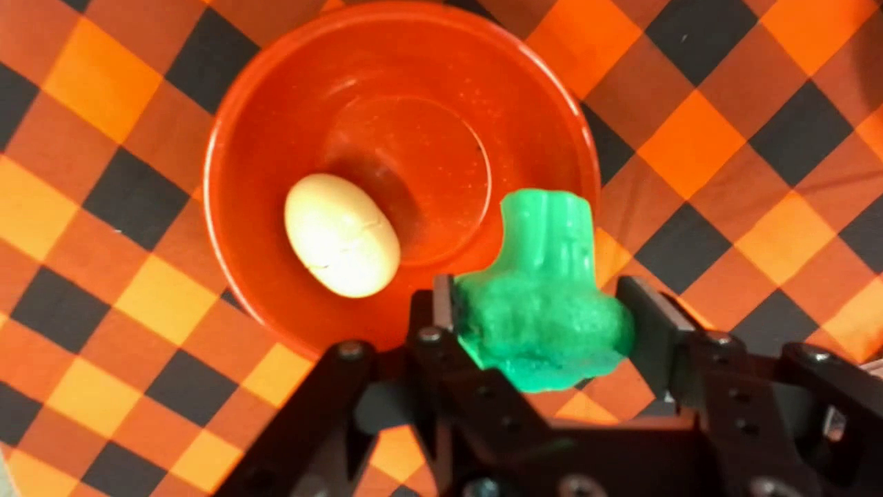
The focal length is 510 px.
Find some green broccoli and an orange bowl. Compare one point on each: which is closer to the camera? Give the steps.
Green broccoli: pixel (545, 297), depth ≈ 13.6 cm
Orange bowl: pixel (414, 139), depth ≈ 25.3 cm
Depths: 13.6 < 25.3
Answer: green broccoli
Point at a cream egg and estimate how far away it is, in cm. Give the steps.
Pixel: (343, 235)
Edge pixels: (298, 181), (382, 289)
Apparent span = √((382 - 298)² + (289 - 181)²) = 137 px
Real span ≈ 6.4 cm
Distance from the camera = focal length × real span / apparent span = 510 × 6.4 / 137 = 23.8 cm
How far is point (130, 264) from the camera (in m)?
0.27
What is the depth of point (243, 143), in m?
0.21
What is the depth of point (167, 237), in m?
0.27
